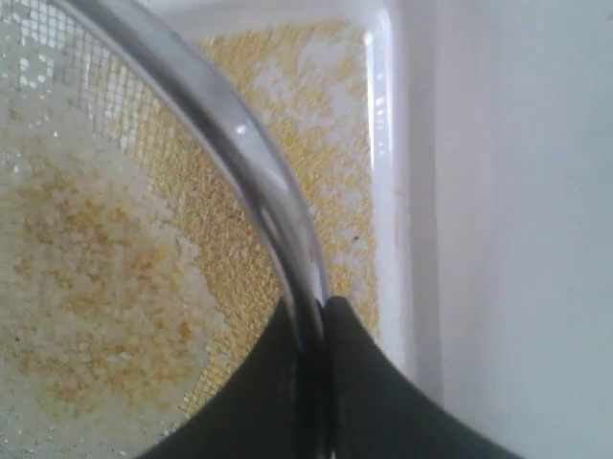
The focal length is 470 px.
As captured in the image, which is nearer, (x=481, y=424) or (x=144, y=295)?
(x=144, y=295)

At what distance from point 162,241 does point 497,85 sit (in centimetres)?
11.8

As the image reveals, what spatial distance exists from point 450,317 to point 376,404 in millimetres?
120

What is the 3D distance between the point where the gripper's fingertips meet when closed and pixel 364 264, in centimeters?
6.6

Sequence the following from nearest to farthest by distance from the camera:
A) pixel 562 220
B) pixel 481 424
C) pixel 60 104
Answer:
pixel 60 104
pixel 562 220
pixel 481 424

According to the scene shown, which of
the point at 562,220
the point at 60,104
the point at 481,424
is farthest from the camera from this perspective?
the point at 481,424

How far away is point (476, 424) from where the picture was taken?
0.612ft

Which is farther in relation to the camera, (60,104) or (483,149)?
(483,149)

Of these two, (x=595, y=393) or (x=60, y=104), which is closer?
(x=60, y=104)

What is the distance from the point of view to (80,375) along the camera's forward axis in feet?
0.481

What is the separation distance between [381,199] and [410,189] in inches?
0.44

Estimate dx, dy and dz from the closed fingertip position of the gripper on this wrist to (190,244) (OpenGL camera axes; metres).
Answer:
(-0.036, 0.023, -0.021)

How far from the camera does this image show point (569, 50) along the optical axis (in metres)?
0.145

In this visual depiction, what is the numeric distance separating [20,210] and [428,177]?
13.4cm

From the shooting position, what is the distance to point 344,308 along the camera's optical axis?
0.358 ft

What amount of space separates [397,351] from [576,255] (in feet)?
0.243

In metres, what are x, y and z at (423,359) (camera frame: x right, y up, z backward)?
(0.048, -0.060, -0.191)

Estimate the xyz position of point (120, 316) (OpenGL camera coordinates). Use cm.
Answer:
(-5.6, -3.3, -14.4)

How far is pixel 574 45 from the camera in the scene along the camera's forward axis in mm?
144

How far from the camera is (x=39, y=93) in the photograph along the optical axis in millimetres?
133

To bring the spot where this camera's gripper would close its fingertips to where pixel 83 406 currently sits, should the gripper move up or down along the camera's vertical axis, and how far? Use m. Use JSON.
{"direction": "down", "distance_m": 0.027}

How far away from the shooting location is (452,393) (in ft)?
0.618

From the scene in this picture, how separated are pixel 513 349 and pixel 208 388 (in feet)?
0.358

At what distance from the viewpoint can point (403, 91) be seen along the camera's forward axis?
0.169 meters

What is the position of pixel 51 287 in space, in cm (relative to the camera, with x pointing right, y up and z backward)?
(-7.6, -2.3, -14.3)

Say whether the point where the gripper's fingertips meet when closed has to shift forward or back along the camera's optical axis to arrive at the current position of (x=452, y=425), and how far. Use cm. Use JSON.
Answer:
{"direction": "back", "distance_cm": 5.4}

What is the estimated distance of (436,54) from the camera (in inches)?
6.43
